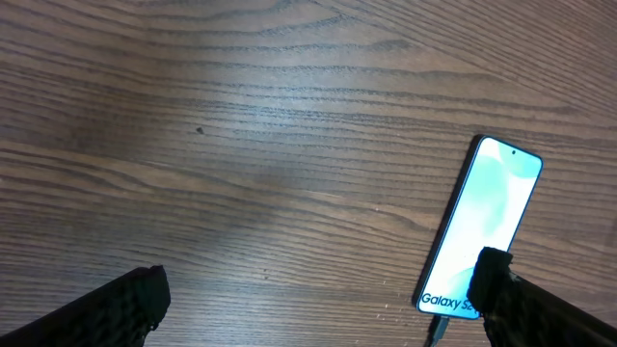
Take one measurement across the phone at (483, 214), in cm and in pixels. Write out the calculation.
Actual span: about 15.5 cm
Endpoints: (443, 315), (511, 145)
Span in pixels = sqrt((511 - 443)^2 + (315 - 145)^2) = 183 px
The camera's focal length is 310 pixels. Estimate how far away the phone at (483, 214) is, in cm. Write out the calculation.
Distance = focal length * actual span / span in pixels = 310 * 15.5 / 183 = 26.3 cm
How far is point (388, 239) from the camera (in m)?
0.248
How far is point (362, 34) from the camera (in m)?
0.208
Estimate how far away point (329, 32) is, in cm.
20.2
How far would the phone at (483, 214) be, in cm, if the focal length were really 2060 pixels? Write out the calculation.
Distance = focal length * actual span / span in pixels = 2060 * 15.5 / 183 = 174.5 cm
